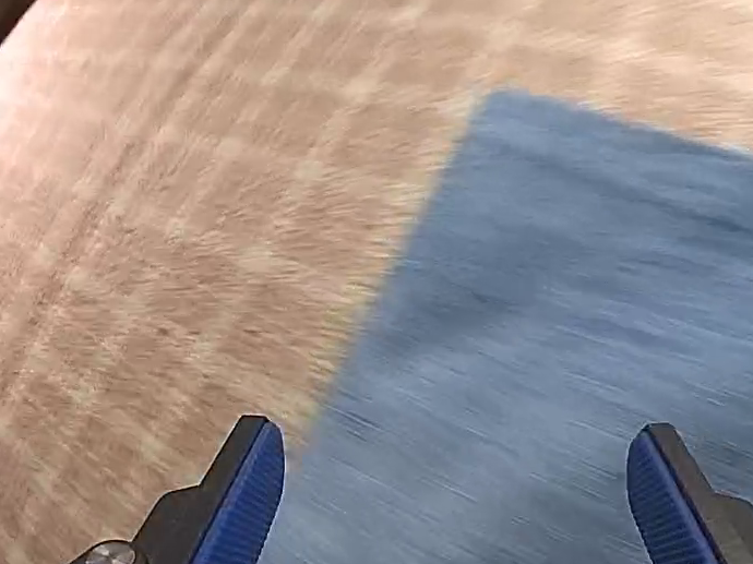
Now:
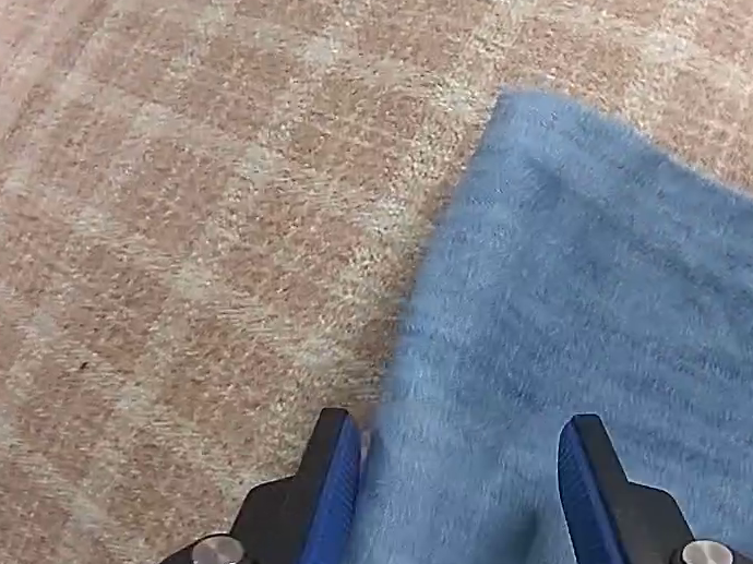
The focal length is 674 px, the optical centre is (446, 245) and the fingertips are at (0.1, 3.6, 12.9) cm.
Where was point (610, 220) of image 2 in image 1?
[551, 166]
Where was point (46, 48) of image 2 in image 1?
[143, 109]
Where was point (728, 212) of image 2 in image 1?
[656, 147]
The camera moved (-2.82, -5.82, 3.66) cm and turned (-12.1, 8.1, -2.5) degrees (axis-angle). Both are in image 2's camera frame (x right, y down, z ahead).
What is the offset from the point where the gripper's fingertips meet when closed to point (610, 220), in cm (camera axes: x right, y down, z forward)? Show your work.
In image 1: (551, 166)
Lens distortion: small
Without the rotation = (551, 166) rotated by (12.1, -8.1, 2.5) degrees = (464, 20)
Disparity in y = 20 - 220 = -200 px
Pixels from centre = 20 - 245 = -225 px
Depth = (focal length * move down - pixels from centre * move ahead) / disparity = (674 * (-5.82) - (-225) * 3.66) / (-200) = (-3922.68 - (-823.5)) / (-200) = -3099.18 / (-200) = 15.5 cm
Right of the camera = (x - centre x) * depth / focal length = (610 - 446) * 15.5 / 674 = 3.8 cm
Down from the camera = (y - centre y) * depth / focal length = (220 - 245) * 15.5 / 674 = -0.6 cm
From the fingertips = (right, down, depth) - fingertips = (3.8, -0.6, 15.5) - (0.1, 3.6, 12.9) = (3.7, -4.2, 2.6) cm
Would the fingertips close on that exact spot? no
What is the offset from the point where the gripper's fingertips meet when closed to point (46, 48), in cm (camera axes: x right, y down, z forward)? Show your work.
In image 1: (143, 109)
Lens distortion: too large to triangulate
Depth ~ 22.7 cm
Right of the camera ~ -16.0 cm
Down from the camera ~ -7.9 cm
From the fingertips = (right, down, depth) - fingertips = (-16.0, -7.9, 22.7) - (0.1, 3.6, 12.9) = (-16.1, -11.5, 9.8) cm
Would the fingertips close on that exact spot? no
